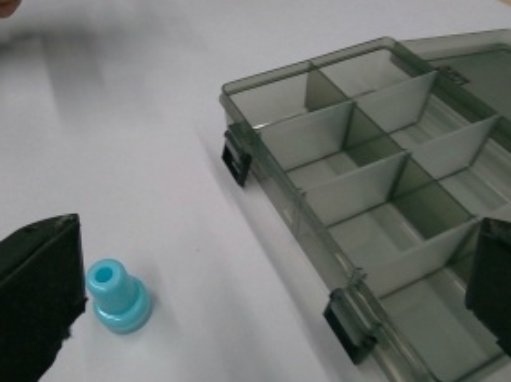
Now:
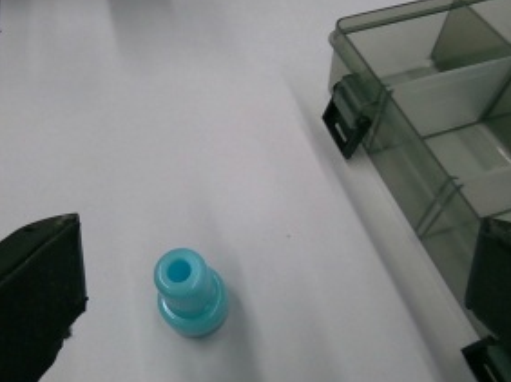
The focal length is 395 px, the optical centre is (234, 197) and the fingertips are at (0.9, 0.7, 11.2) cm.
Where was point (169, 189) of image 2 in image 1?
[103, 222]
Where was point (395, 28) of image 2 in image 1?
[267, 88]
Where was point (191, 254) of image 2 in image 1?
[113, 262]
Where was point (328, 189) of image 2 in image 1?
[229, 211]
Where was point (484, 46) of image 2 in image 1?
[333, 97]
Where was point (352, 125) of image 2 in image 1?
[238, 161]
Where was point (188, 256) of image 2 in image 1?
[111, 264]
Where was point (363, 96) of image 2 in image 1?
[243, 139]
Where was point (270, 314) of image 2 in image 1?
[184, 309]
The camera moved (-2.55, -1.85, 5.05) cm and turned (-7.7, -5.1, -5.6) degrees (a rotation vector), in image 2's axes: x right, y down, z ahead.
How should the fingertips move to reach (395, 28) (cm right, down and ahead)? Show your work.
Same point in image 1: (267, 88)
Lens distortion: small
Corrected for the turn = (267, 88) rotated by (7.7, 5.1, 5.6) degrees = (319, 32)
Parallax in x = 319 − 395 = -76 px
Pixels from centre = 319 − 234 = 85 px
Depth = (focal length × move right − pixels from centre × move ahead) / parallax = (395 × (-2.55) − 85 × 5.05) / (-76) = (-1007.25 − 429.25) / (-76) = -1436.5 / (-76) = 18.9 cm
Right of the camera = (x − centre x) × depth / focal length = (395 − 234) × 18.9 / 395 = 7.7 cm
Down from the camera = (y − centre y) × depth / focal length = (28 − 197) × 18.9 / 395 = -8.1 cm
Offset = (right, down, depth) − fingertips = (7.7, -8.1, 18.9) − (0.9, 0.7, 11.2) = (6.8, -8.8, 7.7) cm
Would closing now pinch that exact spot? no
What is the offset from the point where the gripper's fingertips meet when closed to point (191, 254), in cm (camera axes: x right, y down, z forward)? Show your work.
Same point in image 1: (113, 262)
Lens distortion: small
Corrected for the turn = (113, 262) rotated by (7.7, 5.1, 5.6) degrees = (149, 198)
Parallax in y = 198 − 254 = -56 px
Pixels from centre = 198 − 197 = 1 px
Depth = (focal length × move down − pixels from centre × move ahead) / parallax = (395 × (-1.85) − 1 × 5.05) / (-56) = (-730.75 − 5.05) / (-56) = -735.8 / (-56) = 13.1 cm
Right of the camera = (x − centre x) × depth / focal length = (191 − 234) × 13.1 / 395 = -1.4 cm
Down from the camera = (y − centre y) × depth / focal length = (254 − 197) × 13.1 / 395 = 1.9 cm
Offset = (right, down, depth) − fingertips = (-1.4, 1.9, 13.1) − (0.9, 0.7, 11.2) = (-2.3, 1.2, 1.9) cm
Would closing now pinch that exact spot? maybe
